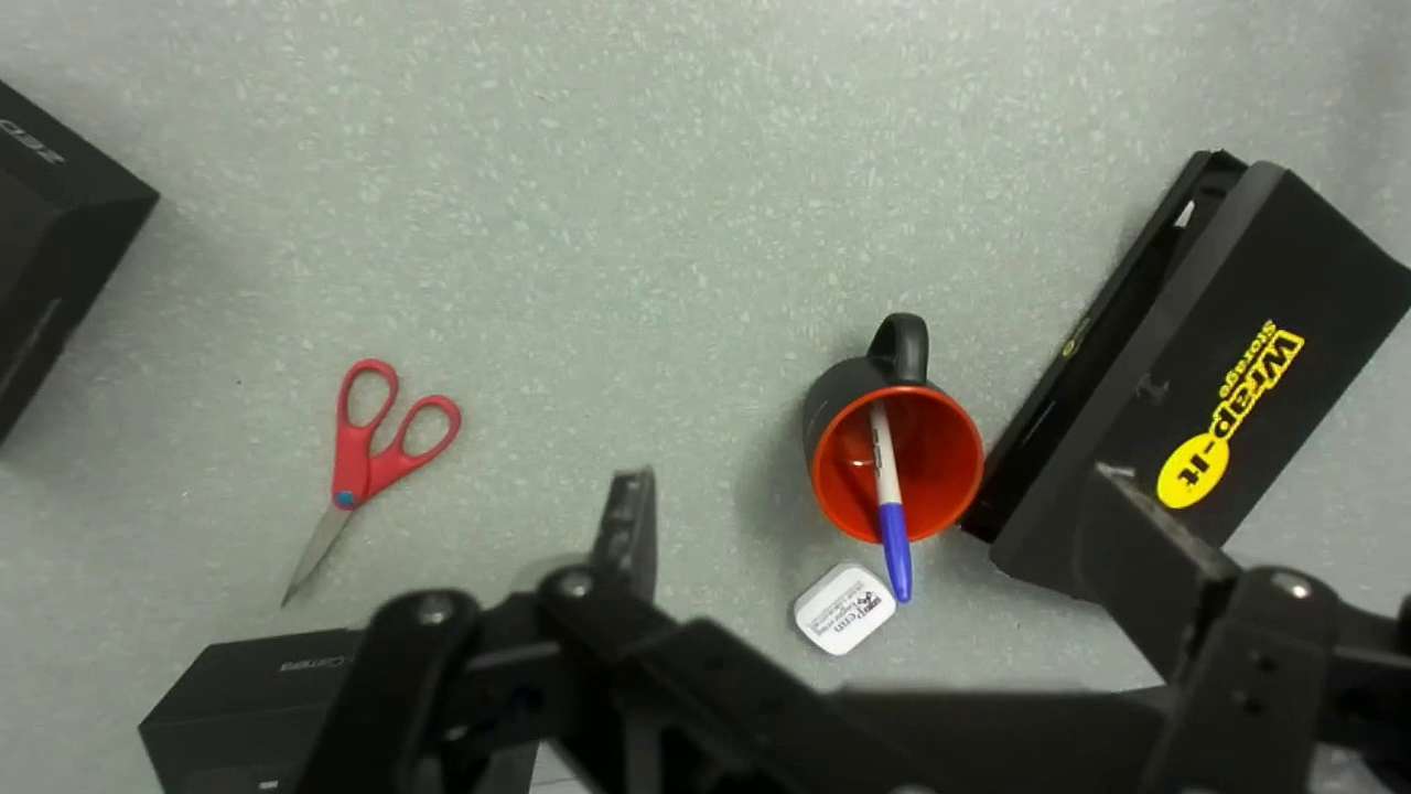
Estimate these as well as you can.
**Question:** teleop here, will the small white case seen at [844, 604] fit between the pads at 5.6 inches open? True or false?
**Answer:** true

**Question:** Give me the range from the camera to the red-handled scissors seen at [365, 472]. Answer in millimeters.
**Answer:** 486 millimeters

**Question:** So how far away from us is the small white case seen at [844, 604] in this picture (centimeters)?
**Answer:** 53.1 centimeters

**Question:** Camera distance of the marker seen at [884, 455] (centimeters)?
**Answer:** 44.4 centimeters

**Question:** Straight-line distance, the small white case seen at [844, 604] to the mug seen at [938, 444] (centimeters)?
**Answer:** 13.6 centimeters

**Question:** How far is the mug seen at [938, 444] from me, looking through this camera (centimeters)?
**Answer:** 46.1 centimeters

